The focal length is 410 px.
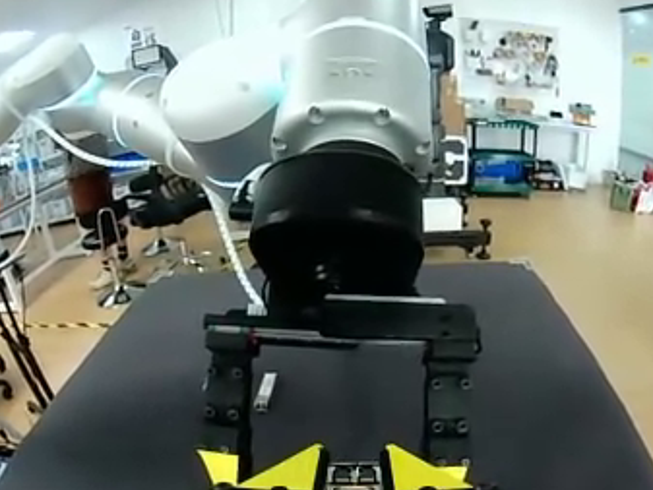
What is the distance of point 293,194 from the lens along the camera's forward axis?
14.9cm

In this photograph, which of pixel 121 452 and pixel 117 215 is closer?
pixel 121 452

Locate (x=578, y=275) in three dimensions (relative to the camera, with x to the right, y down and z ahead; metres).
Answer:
(1.454, 0.142, 2.055)

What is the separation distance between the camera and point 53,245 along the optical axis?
11.694 feet

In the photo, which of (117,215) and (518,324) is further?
(117,215)

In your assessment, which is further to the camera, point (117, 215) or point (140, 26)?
point (140, 26)

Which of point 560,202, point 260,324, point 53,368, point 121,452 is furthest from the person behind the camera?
point 560,202

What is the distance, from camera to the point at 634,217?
9.572 ft

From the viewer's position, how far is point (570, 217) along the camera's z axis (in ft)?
9.616

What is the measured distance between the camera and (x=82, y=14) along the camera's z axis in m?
3.633

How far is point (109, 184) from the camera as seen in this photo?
2.408m

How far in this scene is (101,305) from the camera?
2404 mm

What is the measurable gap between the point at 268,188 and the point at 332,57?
11.4 centimetres

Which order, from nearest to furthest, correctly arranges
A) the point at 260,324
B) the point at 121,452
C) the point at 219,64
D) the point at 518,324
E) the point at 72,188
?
the point at 260,324
the point at 219,64
the point at 121,452
the point at 518,324
the point at 72,188

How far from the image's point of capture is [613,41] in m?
3.271

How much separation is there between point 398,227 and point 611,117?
190.51 inches

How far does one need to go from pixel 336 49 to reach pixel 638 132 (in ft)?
15.492

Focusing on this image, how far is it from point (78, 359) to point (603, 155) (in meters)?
5.065

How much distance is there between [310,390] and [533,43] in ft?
14.122

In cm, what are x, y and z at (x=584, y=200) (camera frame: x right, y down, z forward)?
(244.5, -51.0, 337.6)

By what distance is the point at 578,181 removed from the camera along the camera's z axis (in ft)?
12.158

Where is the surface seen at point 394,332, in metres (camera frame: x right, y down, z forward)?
(0.031, 0.039, 0.181)

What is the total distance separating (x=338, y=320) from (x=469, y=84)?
161.34 inches
